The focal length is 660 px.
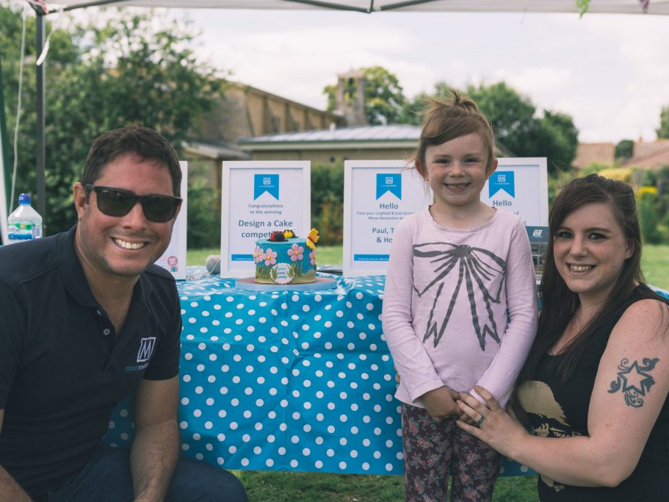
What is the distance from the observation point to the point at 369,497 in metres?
3.20

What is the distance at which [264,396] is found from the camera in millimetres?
2287

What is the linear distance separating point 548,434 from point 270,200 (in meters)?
1.48

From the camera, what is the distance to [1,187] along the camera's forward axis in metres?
3.70

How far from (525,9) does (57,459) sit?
135 inches

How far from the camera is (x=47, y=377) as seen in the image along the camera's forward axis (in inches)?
68.2

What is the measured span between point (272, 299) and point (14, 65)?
18.1 meters

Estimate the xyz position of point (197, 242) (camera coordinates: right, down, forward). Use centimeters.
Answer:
(-323, -19, 1556)

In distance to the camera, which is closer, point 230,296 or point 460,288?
point 460,288

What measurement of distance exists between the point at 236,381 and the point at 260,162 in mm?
945

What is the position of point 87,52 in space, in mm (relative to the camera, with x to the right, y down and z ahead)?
(-6740, -5417, 17973)

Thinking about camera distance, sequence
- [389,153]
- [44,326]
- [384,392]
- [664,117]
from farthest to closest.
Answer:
[664,117]
[389,153]
[384,392]
[44,326]

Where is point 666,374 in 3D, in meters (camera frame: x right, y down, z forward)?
(0.80, 0.30, 1.58)

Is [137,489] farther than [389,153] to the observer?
No

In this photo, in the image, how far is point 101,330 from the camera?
1813 millimetres

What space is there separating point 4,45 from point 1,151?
1680 cm

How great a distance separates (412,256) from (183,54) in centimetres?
1807

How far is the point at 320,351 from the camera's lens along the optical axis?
2.32 meters

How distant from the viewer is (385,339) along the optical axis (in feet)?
7.58

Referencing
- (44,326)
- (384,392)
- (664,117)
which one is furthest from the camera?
(664,117)

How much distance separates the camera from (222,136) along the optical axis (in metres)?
31.3

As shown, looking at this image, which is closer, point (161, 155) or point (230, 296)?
point (161, 155)

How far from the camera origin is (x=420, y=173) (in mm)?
2129
